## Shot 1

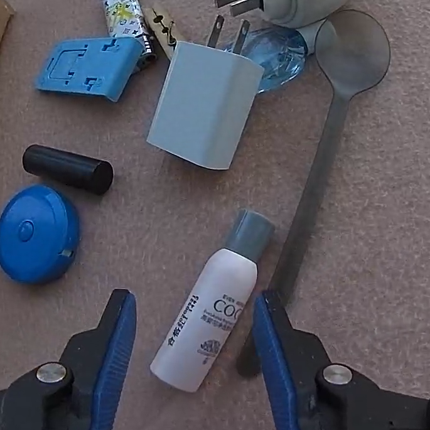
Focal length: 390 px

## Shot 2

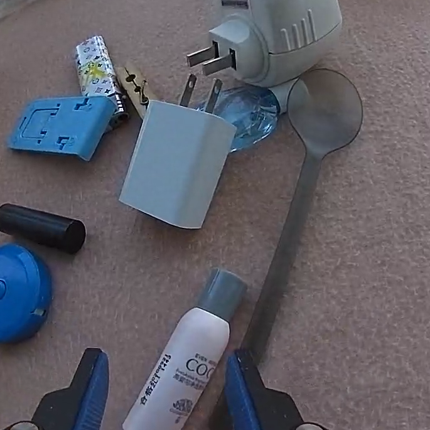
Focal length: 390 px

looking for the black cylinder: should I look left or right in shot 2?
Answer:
left
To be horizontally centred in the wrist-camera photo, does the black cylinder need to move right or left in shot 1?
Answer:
right
